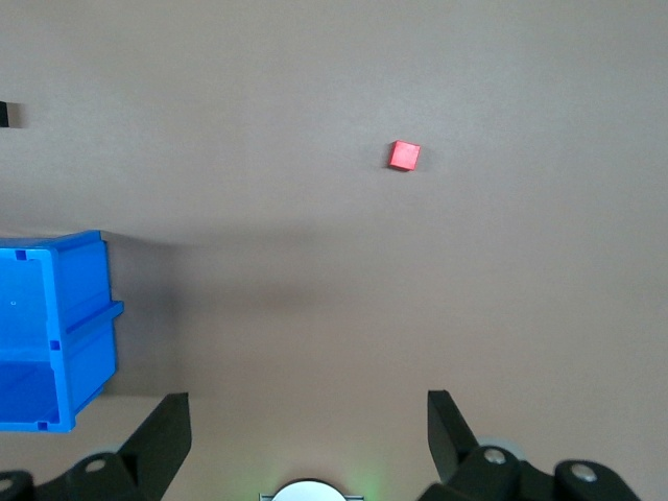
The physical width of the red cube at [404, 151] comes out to 1.4 inches.
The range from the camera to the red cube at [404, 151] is 22.2 inches.
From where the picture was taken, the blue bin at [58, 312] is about 19.4 inches away.
